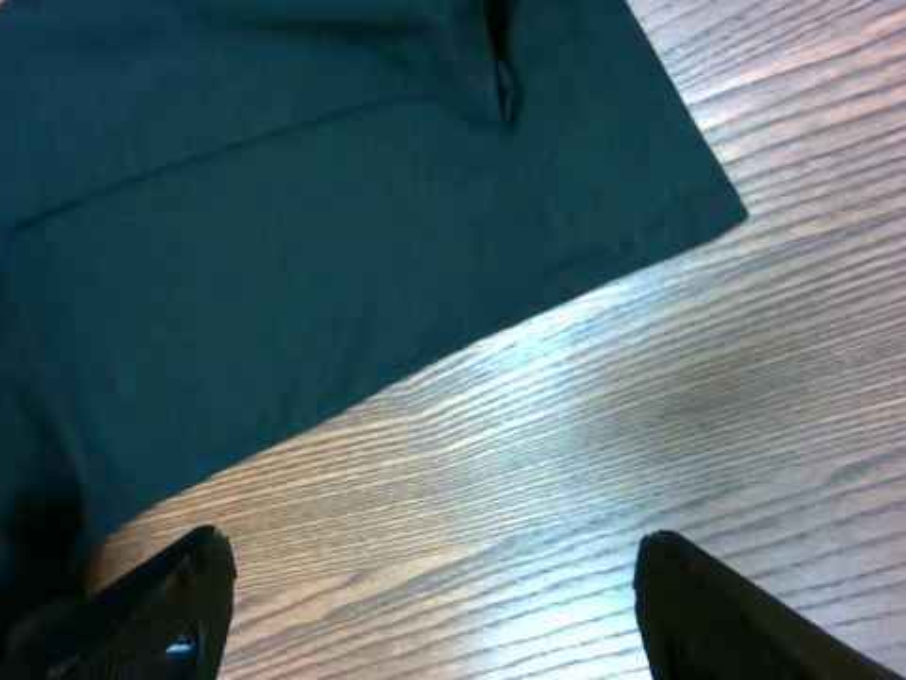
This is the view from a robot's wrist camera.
L/R offset to the dark fabric at [201, 206] from the tips? Answer in mm.
=> left 128
Determine the axial distance between the fingertips and the dark fabric at [201, 206]. Answer in mm. Just the number.
=> 259
